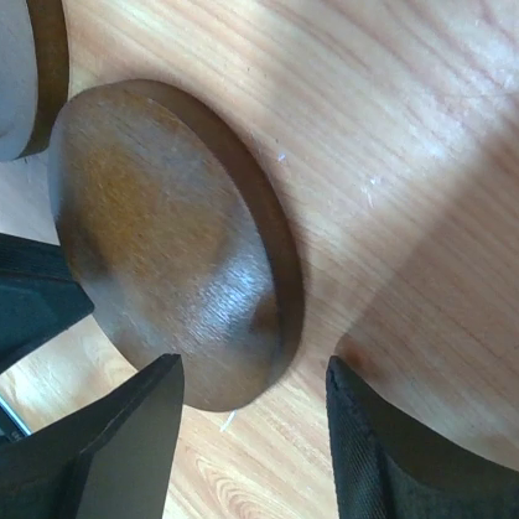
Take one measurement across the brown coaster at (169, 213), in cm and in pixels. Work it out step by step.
Actual span ~ 10.0 cm
Edge pixels: (104, 86), (252, 397)
Span in pixels = sqrt((252 - 104)**2 + (397 - 86)**2) = 344 px
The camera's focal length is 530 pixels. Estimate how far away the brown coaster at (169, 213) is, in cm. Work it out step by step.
Depth = focal length * actual span / span in pixels = 530 * 10.0 / 344 = 15.4 cm
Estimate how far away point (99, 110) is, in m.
0.153
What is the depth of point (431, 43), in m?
0.098
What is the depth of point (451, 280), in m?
0.116
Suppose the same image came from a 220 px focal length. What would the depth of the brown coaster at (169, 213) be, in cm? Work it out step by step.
Depth = focal length * actual span / span in pixels = 220 * 10.0 / 344 = 6.4 cm
